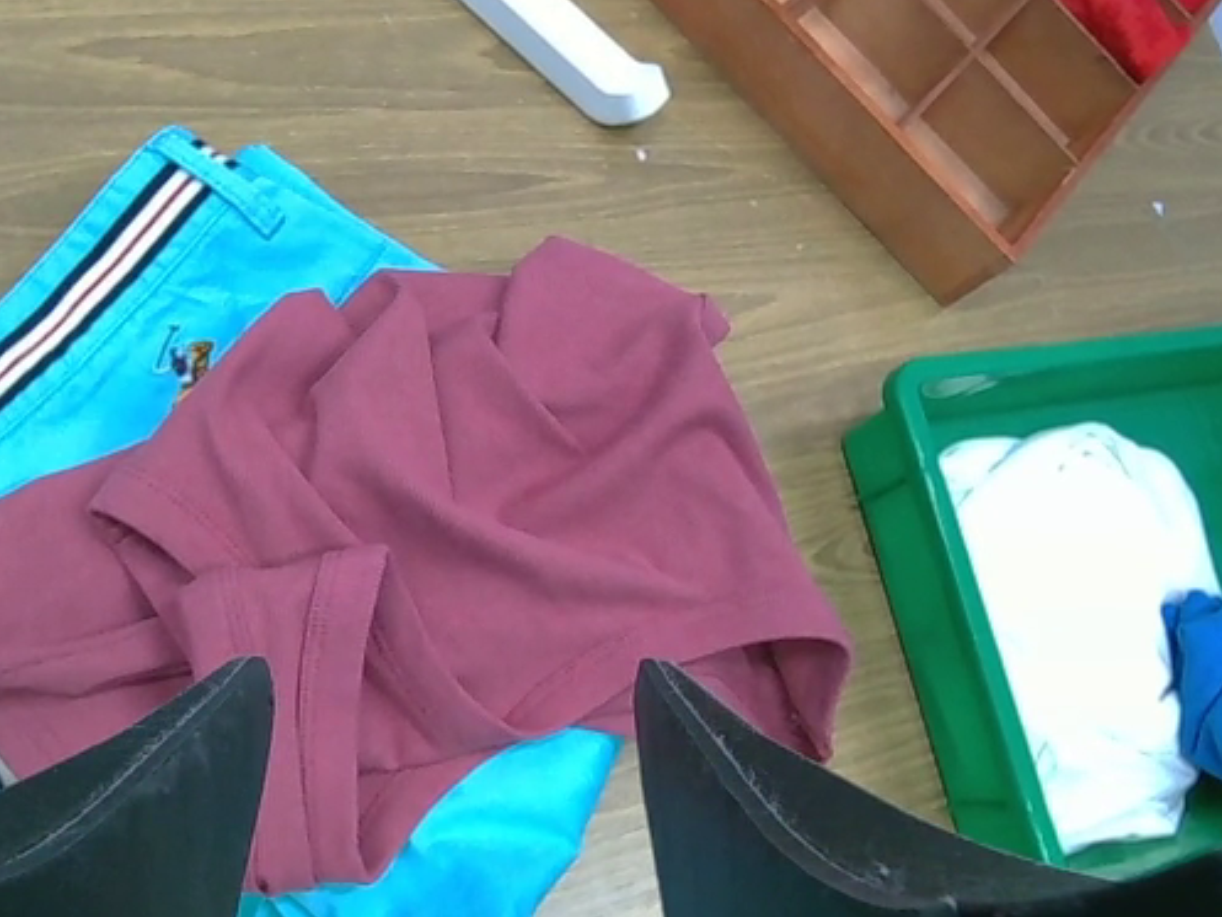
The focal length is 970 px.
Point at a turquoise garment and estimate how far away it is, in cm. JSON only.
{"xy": [97, 281], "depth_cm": 35.2}
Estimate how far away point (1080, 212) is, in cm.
57.7
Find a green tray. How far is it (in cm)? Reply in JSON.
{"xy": [1078, 365], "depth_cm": 46.6}
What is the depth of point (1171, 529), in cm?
51.4
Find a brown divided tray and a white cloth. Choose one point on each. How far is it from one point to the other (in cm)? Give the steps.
Brown divided tray: at (856, 131), depth ≈ 48.7 cm
White cloth: at (1090, 598), depth ≈ 48.2 cm
Offset in the image plane ≈ 26.5 cm
Depth offset = 48.7 − 48.2 = 0.5 cm
Straight-line distance = √(offset in the image plane² + depth offset²) = √(26.5² + 0.5²) = 26.5 cm
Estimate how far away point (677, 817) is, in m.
0.116
